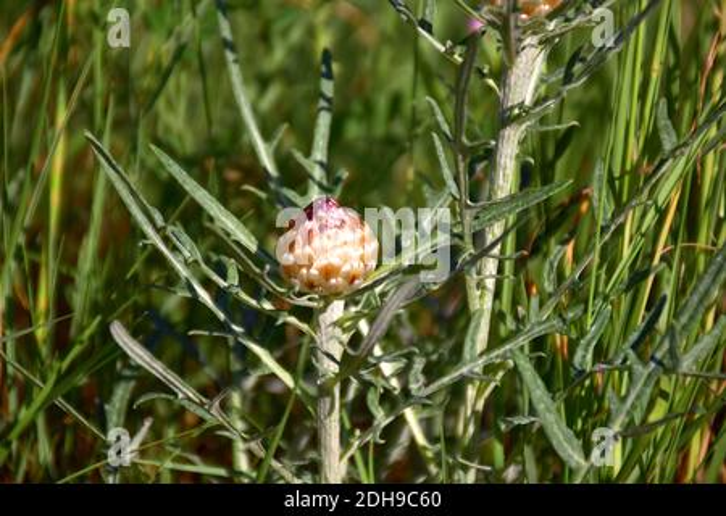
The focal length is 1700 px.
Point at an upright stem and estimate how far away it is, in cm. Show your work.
Pixel: (499, 189)
Edge pixels: (467, 441), (528, 37)
Size in pixels = √((528 − 467)² + (441 − 37)²) = 409 px
Actual size ≈ 12.5 cm
Depth = focal length × actual size ÷ size in pixels = 1700 × 12.5 ÷ 409 = 52.0 cm
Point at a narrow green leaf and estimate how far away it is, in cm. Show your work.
Pixel: (446, 166)
Edge pixels: (433, 133), (455, 197)
Size in pixels = √((455 − 433)² + (197 − 133)²) = 68 px
Actual size ≈ 2.1 cm
Depth = focal length × actual size ÷ size in pixels = 1700 × 2.1 ÷ 68 = 52.5 cm
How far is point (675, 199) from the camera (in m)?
0.57
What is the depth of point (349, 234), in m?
0.50
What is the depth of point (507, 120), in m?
0.52
